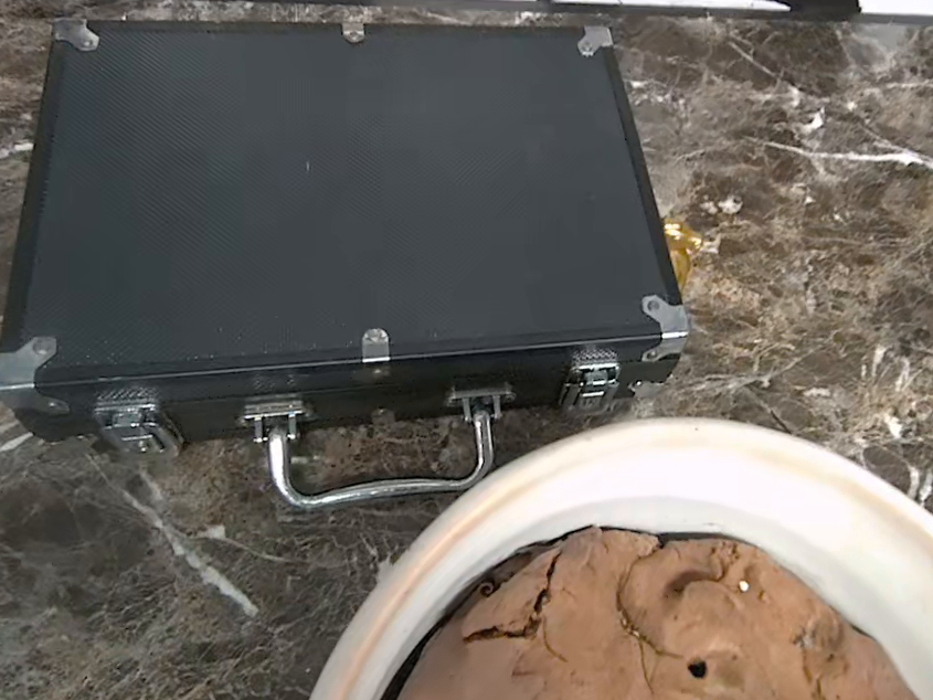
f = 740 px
Input: Quick check: the black case wider than 10 inches? True or false?
Output: False.
Input: Next: overall length of the black case. Tell me briefly.
Output: Around 11.4 inches long.
Input: what is distance of the lumpy brown mass to the camera
Answer in a sentence.
Output: The lumpy brown mass sits about 8.9 inches away.
